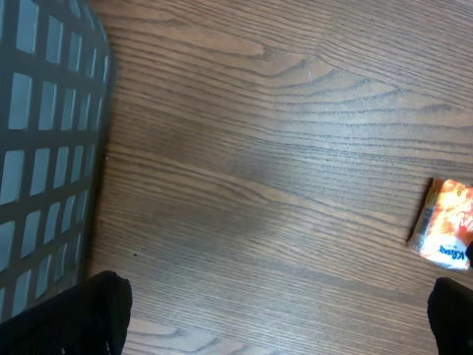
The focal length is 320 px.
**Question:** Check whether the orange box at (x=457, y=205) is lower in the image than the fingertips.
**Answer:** no

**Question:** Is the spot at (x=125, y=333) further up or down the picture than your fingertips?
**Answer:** down

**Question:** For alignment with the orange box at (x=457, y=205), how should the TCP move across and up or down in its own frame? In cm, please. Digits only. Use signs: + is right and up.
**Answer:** (16.4, -7.6)

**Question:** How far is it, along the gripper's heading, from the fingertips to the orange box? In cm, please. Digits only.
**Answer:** 17.7

